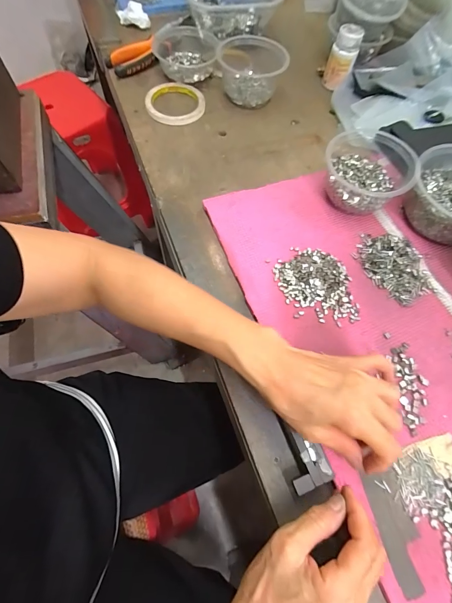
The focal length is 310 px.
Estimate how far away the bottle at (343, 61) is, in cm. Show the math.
Edge pixels: (353, 24), (331, 91)
Physical size ≈ 12.3 cm
Size in pixels = √((353 − 331)² + (91 − 24)²) = 71 px
Distance = focal length × physical size / size in pixels = 310 × 12.3 / 71 = 53.7 cm
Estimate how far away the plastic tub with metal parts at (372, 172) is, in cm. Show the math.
Edge pixels: (326, 170), (419, 170)
Physical size ≈ 12.8 cm
Size in pixels = 419 − 326 = 93 px
Distance = focal length × physical size / size in pixels = 310 × 12.8 / 93 = 42.7 cm
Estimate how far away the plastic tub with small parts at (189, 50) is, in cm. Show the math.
Edge pixels: (152, 43), (218, 43)
Physical size ≈ 11.9 cm
Size in pixels = 218 − 152 = 66 px
Distance = focal length × physical size / size in pixels = 310 × 11.9 / 66 = 55.9 cm
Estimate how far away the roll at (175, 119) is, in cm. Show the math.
Edge pixels: (144, 104), (205, 104)
Physical size ≈ 10.2 cm
Size in pixels = 205 − 144 = 61 px
Distance = focal length × physical size / size in pixels = 310 × 10.2 / 61 = 51.8 cm
